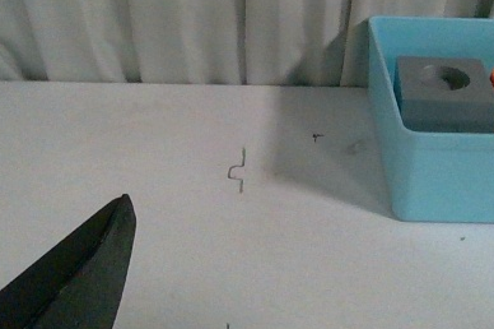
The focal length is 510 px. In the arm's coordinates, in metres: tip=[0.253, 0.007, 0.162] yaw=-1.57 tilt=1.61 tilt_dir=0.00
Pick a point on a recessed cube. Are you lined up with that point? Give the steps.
Recessed cube: pixel (444, 95)
Going straight down, the gripper lands: below the picture
Offset right in the picture ≈ 0.153 m
Offset up in the picture ≈ 0.351 m
Picture right, in the arm's axes = (cos(yaw), sin(yaw)) = (cos(-1.57), sin(-1.57)) = (0.001, -1.000)
Picture up, in the arm's axes = (-sin(yaw), cos(yaw)) = (1.000, 0.001)
Move = offset right · picture right + offset up · picture up = 0.153 · (0.001, -1.000) + 0.351 · (1.000, 0.001) = (0.351, -0.153) m
New position = tip + move = (0.253, 0.007) + (0.351, -0.153) = (0.604, -0.146) m
Length of the move = √(0.351² + (-0.153)²) = 0.383 m
Lined up (within 0.02 m)? 0.383 ≥ 0.02, so no
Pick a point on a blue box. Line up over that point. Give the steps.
Blue box: pixel (444, 176)
Going straight down, the gripper lands: below the picture
Offset right in the picture ≈ 0.134 m
Offset up in the picture ≈ 0.264 m
Picture right, in the arm's axes = (cos(yaw), sin(yaw)) = (cos(-1.57), sin(-1.57)) = (0.001, -1.000)
Picture up, in the arm's axes = (-sin(yaw), cos(yaw)) = (1.000, 0.001)
Move = offset right · picture right + offset up · picture up = 0.134 · (0.001, -1.000) + 0.264 · (1.000, 0.001) = (0.264, -0.134) m
New position = tip + move = (0.253, 0.007) + (0.264, -0.134) = (0.517, -0.127) m
Length of the move = √(0.264² + (-0.134)²) = 0.296 m
Already lined up (within 0.02 m)? 0.296 ≥ 0.02, so no
